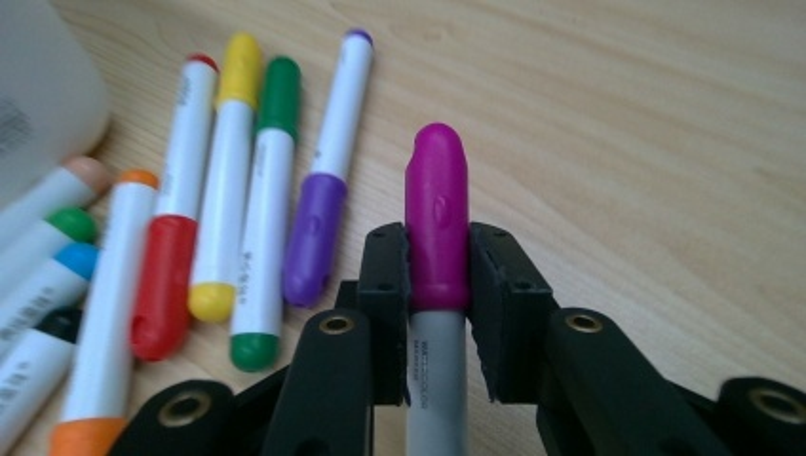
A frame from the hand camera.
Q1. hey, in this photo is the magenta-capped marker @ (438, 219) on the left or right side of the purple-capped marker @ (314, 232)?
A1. right

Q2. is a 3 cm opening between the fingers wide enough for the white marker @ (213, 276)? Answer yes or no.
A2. yes

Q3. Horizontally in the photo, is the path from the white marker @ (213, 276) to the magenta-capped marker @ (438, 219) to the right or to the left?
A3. right

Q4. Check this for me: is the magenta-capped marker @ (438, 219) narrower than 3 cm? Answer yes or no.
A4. yes

